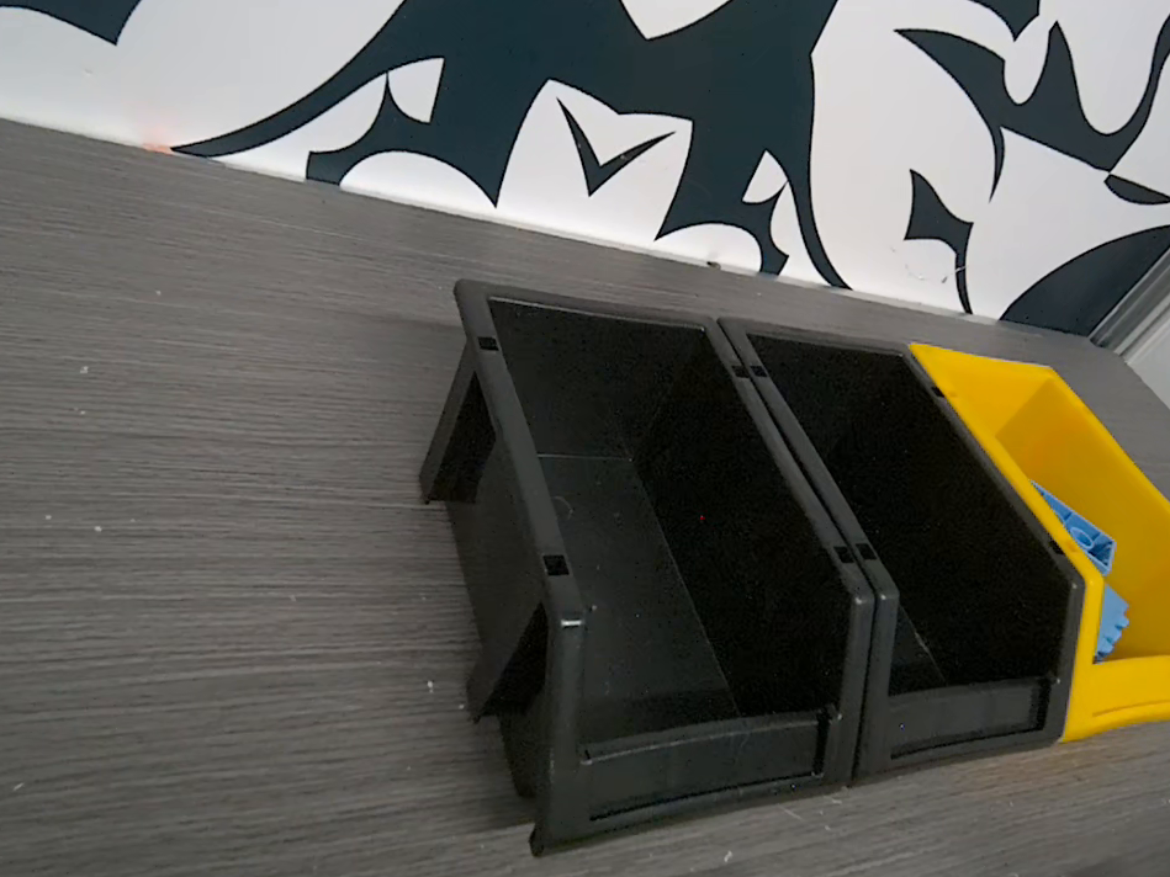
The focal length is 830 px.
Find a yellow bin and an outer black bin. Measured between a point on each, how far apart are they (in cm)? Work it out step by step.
Yellow bin: at (1043, 435), depth ≈ 46.2 cm
Outer black bin: at (673, 610), depth ≈ 35.1 cm
Gap in the image plane ≈ 23.1 cm
Depth gap = 46.2 - 35.1 = 11.1 cm
Distance = sqrt(gap in the image plane^2 + depth gap^2) = sqrt(23.1^2 + 11.1^2) = 25.6 cm
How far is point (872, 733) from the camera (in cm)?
28.6
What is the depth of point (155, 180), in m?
0.415
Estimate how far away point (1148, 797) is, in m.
0.395
